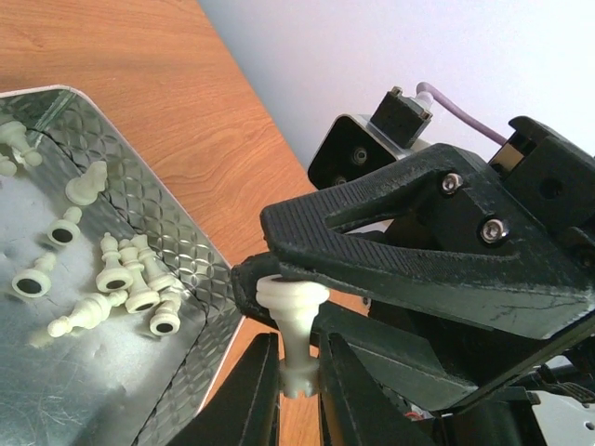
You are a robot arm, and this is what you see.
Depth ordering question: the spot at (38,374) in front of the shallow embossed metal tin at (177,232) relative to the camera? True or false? true
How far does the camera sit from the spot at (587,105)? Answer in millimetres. around 473 mm
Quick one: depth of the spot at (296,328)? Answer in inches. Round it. around 3 in
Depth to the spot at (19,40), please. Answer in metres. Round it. around 0.24 m
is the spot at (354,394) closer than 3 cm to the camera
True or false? false
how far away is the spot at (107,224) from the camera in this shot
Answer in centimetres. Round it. around 23 cm
